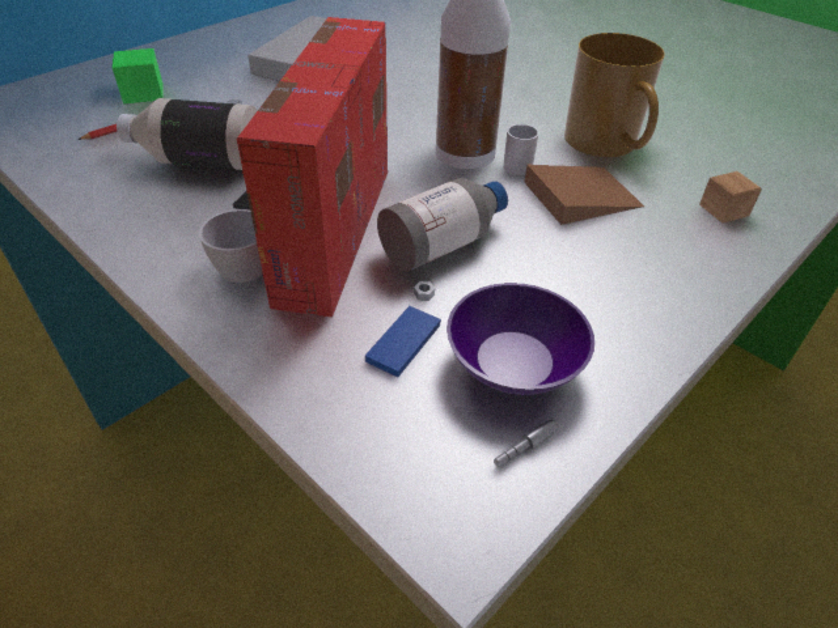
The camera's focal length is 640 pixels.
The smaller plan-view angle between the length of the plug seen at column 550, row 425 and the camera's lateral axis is 37°.
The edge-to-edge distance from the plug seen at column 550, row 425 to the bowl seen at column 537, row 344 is 2.0 cm.
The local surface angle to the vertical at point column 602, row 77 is 1°.
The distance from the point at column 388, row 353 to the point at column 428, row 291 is 8.1 cm.
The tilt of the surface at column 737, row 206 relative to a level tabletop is 89°.
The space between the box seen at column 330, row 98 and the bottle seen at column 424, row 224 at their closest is 1.8 cm.
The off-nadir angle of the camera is 46°.
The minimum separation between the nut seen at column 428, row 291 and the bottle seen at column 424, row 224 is 1.3 cm.
